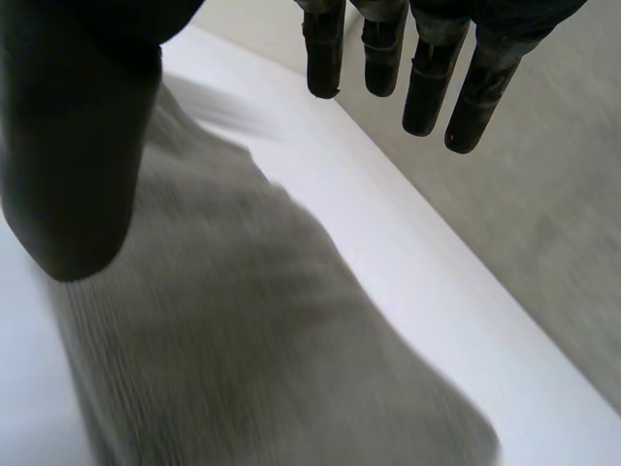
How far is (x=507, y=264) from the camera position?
0.619m

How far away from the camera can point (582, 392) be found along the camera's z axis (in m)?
0.510

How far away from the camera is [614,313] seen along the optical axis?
0.524 metres

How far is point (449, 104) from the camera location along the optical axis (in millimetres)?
693

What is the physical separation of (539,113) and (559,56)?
85 millimetres

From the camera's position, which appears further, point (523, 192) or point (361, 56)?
point (361, 56)

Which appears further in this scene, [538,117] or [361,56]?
[361,56]

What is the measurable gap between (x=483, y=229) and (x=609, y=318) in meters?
0.212

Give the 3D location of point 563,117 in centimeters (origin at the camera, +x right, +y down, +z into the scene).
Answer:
(38.7, -16.9, 57.2)

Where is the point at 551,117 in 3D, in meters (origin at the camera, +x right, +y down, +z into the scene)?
(0.376, -0.172, 0.582)

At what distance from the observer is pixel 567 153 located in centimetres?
56.7

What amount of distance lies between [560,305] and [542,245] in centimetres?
9.3

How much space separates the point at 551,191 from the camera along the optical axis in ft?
1.901

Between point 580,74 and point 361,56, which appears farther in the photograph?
point 361,56

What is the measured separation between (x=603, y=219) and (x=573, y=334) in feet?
0.560

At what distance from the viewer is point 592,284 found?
0.542 meters

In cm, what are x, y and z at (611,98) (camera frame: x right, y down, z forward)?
(42.9, -18.5, 53.3)

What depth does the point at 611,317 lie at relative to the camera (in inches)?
20.69

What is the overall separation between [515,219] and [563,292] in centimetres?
12.8

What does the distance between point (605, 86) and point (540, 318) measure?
1.146 feet

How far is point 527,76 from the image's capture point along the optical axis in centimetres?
60.7
